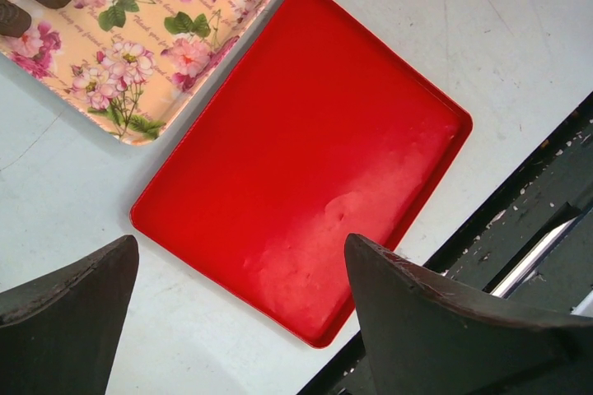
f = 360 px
How far must I push the gripper forward so the fingertips line up with the dark chocolate @ column 9, row 20 in meters?

0.187 m

How far must I push the gripper forward so the fingertips line up with the floral tray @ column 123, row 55 in meters?

0.187 m

Should the end effector go left or right so it's aligned with the dark chocolate @ column 9, row 20?

left

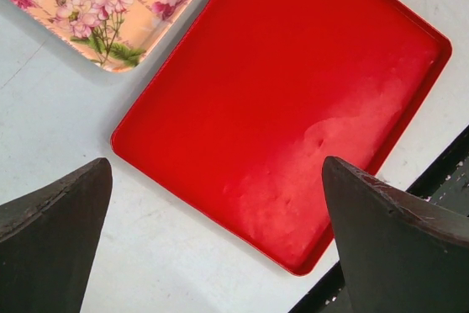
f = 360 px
How far must I push the gripper forward so the fingertips line up with the red lid in meters?

0.143 m

Should the end effector go left or right so it's aligned with the red lid?

right

